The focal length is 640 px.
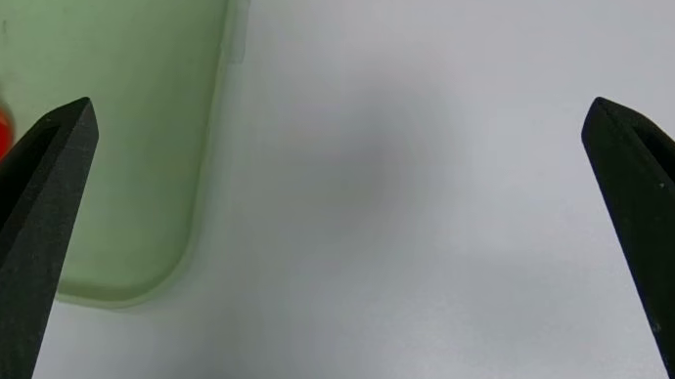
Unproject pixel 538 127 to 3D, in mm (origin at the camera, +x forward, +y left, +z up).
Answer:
(263, -80, 26)

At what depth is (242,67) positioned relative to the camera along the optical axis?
270 mm

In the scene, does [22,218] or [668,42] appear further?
[668,42]

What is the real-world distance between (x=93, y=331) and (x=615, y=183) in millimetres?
218

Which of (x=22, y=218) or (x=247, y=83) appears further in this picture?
(x=247, y=83)

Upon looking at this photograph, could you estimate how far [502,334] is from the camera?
0.831 ft

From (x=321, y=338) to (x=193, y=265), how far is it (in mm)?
60

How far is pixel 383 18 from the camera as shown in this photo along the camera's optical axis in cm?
27.0

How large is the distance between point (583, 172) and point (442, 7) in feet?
0.290

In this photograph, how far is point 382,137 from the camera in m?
0.264

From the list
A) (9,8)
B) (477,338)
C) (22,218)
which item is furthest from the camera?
(9,8)

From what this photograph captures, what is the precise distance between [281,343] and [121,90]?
0.417ft

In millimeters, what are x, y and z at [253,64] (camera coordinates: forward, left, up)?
(270, 37, 54)

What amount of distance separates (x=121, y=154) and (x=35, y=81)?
0.054 meters

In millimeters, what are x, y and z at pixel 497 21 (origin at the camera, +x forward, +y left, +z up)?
(269, -66, 71)

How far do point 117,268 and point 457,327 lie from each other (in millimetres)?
139

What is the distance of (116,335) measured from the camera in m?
0.258

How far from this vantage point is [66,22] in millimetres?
273

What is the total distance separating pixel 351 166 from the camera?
0.263m

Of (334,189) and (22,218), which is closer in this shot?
(22,218)

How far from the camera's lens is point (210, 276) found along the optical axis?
25.9cm

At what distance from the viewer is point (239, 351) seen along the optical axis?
0.255 metres

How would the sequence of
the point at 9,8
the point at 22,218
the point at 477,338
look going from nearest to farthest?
1. the point at 22,218
2. the point at 477,338
3. the point at 9,8
